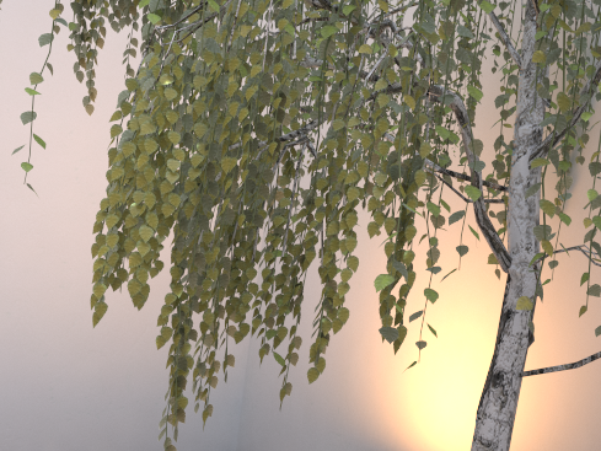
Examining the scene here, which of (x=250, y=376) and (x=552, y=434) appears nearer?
(x=552, y=434)

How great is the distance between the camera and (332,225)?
158cm

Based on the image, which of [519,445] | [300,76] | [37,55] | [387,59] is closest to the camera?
[387,59]

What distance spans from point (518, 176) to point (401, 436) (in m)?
1.53

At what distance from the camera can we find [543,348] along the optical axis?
3110 millimetres

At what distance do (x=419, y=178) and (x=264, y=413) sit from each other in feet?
10.5

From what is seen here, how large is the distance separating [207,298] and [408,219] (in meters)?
0.37

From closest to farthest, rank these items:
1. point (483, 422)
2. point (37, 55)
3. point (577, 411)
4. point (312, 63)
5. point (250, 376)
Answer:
point (312, 63) < point (483, 422) < point (577, 411) < point (37, 55) < point (250, 376)

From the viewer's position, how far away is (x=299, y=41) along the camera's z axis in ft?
6.14

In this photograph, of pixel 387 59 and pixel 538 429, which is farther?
pixel 538 429

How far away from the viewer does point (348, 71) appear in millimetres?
1811

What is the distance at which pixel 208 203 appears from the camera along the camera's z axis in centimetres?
157

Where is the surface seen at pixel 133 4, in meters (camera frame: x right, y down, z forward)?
(-0.35, -0.46, 2.41)

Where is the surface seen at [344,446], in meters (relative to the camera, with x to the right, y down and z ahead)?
(0.17, 0.86, 4.01)

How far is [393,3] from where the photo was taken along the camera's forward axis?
13.4 ft

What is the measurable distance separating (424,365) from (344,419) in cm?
55

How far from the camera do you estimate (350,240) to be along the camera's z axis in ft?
5.10

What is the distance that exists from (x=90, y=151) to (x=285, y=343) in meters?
1.09

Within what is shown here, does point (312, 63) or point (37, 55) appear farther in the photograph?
point (37, 55)

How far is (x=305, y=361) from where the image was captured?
14.3 feet

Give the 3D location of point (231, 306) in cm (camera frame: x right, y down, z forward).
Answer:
(-12, 14, 186)

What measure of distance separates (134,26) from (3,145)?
1860 millimetres

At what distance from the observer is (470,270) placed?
3479mm
